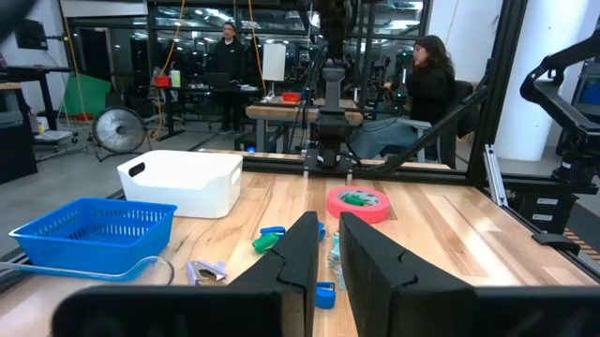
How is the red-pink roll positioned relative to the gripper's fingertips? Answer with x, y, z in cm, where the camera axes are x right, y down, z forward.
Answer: (11.5, 5.5, 42.1)
